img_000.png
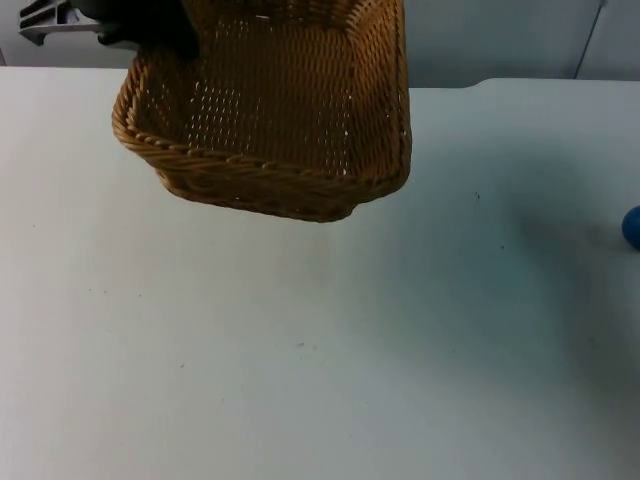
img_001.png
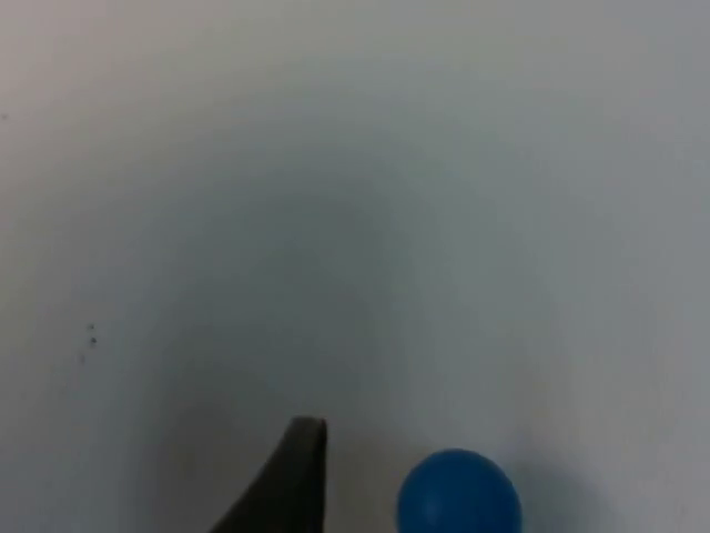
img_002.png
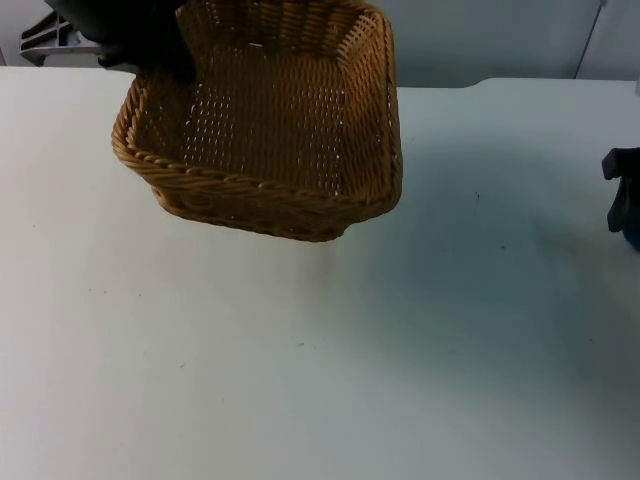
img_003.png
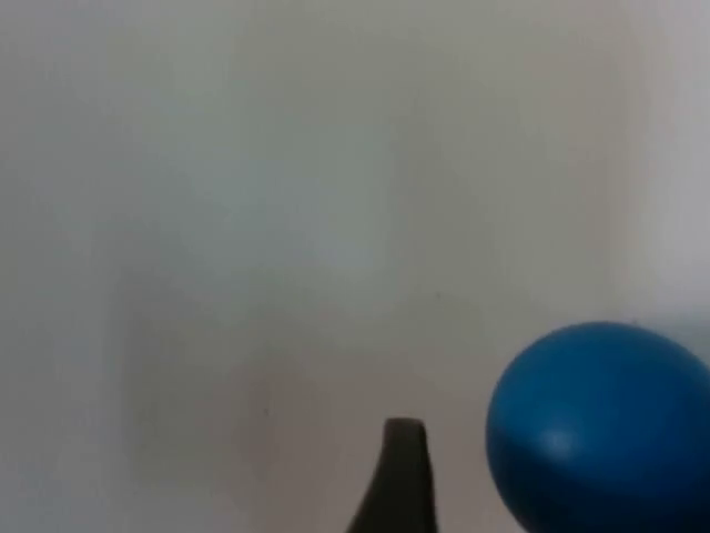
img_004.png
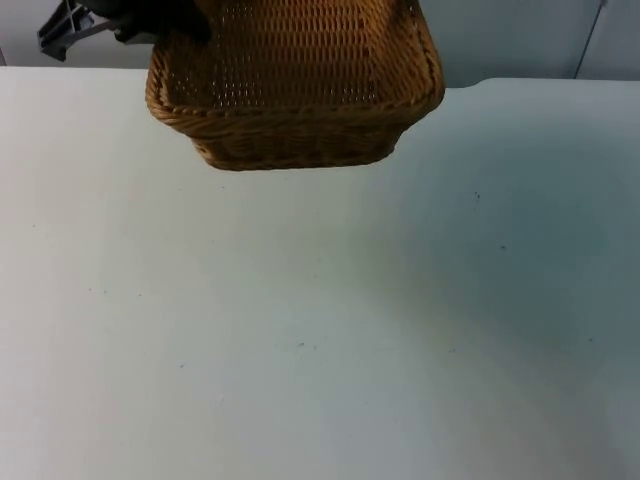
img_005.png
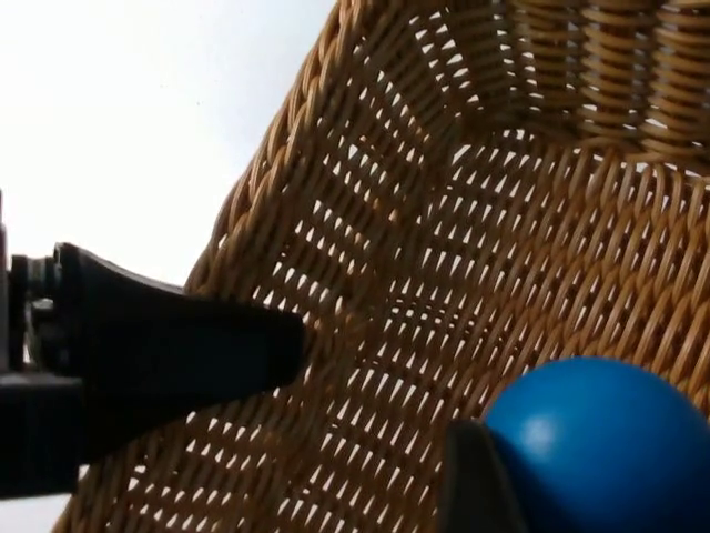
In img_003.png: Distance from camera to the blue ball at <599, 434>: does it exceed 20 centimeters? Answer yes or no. No.
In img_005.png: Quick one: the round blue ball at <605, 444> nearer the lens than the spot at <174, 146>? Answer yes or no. Yes.
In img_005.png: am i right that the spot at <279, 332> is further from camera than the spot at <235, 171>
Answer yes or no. No.
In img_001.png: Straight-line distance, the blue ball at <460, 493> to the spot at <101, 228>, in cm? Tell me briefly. About 19.3 centimeters, straight-line.
